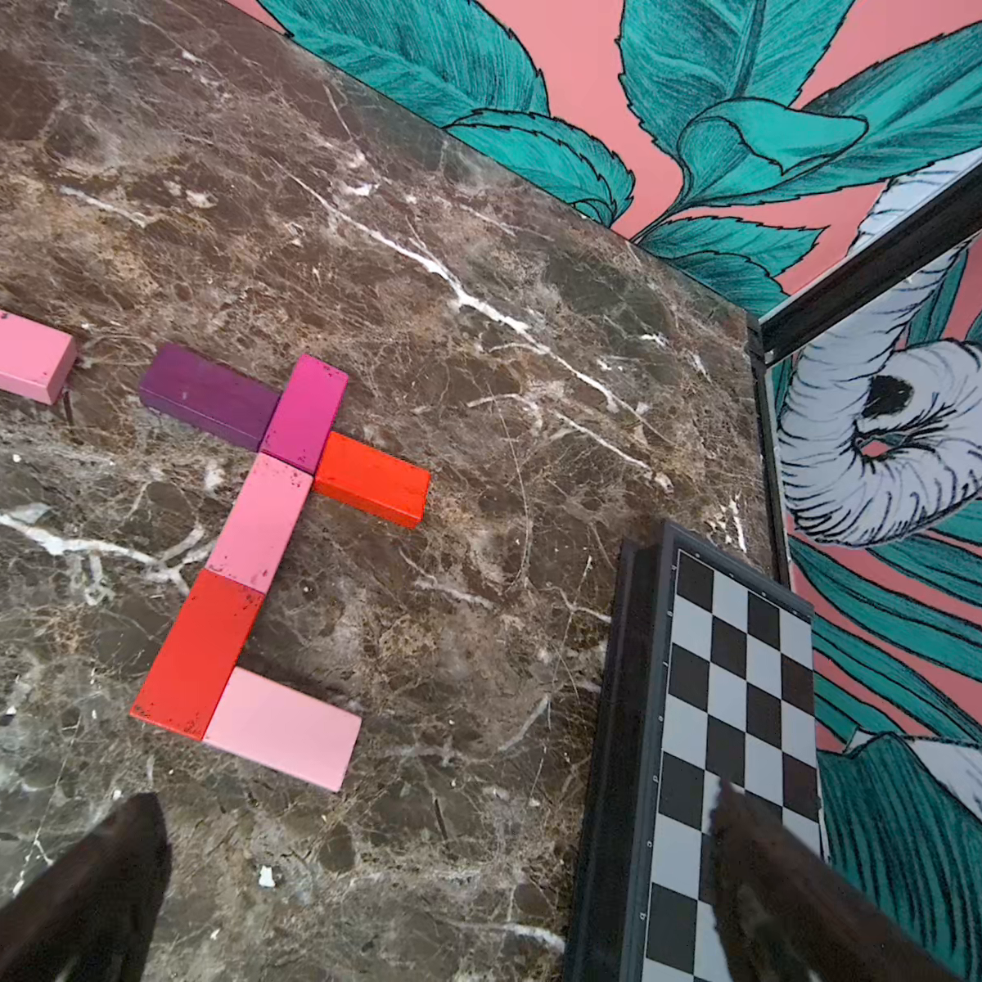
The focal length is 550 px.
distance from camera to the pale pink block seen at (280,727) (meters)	0.235
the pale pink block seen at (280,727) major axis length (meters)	0.060
